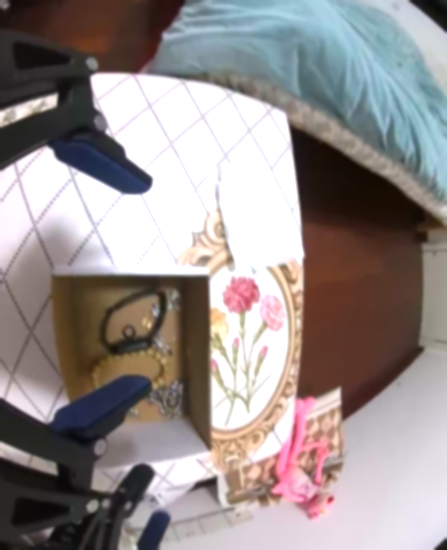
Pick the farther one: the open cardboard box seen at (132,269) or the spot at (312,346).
The spot at (312,346)
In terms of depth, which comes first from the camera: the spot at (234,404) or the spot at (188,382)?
The spot at (188,382)
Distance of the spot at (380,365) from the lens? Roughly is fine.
1263 millimeters
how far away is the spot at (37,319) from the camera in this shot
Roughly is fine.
183 millimeters
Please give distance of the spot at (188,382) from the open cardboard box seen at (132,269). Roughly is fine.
144 millimeters
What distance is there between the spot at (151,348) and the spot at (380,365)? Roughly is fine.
1625 millimeters
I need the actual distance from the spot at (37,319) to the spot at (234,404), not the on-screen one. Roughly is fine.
254 millimeters
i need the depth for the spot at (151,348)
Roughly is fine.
231 millimeters
